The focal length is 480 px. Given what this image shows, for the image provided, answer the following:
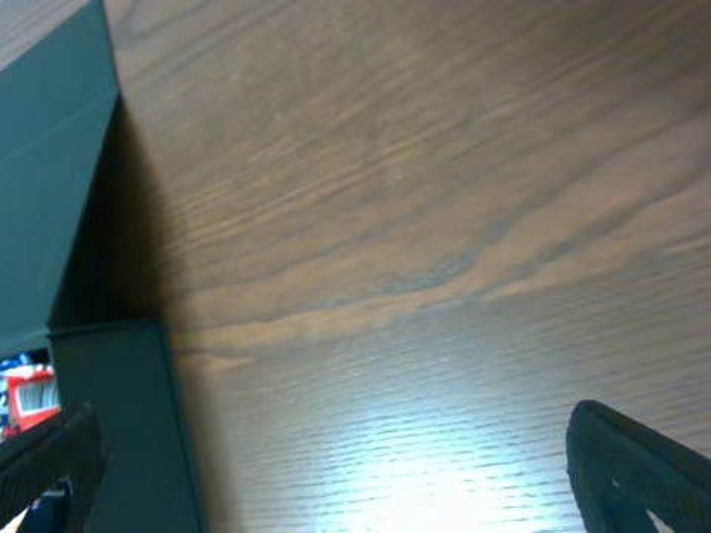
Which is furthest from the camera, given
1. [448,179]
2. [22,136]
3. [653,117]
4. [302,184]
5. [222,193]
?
[22,136]

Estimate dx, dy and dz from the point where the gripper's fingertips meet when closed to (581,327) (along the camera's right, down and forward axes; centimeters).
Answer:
(10.5, -0.7, 12.2)

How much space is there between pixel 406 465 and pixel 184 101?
0.259m

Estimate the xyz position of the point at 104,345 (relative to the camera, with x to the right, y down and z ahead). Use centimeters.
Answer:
(-14.7, 4.6, 27.3)

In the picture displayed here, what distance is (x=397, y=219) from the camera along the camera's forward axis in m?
0.250

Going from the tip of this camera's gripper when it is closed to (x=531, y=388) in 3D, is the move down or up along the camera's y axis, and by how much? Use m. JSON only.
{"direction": "down", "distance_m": 0.022}

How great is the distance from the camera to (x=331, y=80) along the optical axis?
0.864 feet

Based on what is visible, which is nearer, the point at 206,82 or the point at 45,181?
the point at 206,82

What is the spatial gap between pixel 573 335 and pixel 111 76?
13.44 inches

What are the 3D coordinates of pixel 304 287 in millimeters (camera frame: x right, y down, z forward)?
(-29, 12, 273)

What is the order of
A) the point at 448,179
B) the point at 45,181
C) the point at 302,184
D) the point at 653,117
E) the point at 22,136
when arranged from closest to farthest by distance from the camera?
the point at 653,117 < the point at 448,179 < the point at 302,184 < the point at 45,181 < the point at 22,136

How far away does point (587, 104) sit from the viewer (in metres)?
0.214

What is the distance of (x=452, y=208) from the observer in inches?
9.38

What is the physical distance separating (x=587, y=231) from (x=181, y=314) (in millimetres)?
240

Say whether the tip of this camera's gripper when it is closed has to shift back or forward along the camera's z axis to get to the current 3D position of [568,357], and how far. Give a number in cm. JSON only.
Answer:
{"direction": "forward", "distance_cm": 12.4}

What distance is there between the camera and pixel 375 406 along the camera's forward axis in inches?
10.09

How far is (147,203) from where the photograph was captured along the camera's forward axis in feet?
1.055

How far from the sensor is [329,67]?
0.264 metres

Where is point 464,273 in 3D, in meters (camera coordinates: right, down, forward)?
(0.052, 0.003, 0.236)

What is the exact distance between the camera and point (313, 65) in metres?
0.268

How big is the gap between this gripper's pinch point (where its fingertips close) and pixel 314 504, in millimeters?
205

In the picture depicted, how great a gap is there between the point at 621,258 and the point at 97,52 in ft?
1.199

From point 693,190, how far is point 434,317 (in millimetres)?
120

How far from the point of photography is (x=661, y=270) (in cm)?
20.4

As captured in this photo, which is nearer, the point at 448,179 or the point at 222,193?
the point at 448,179

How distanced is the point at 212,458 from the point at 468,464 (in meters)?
0.162
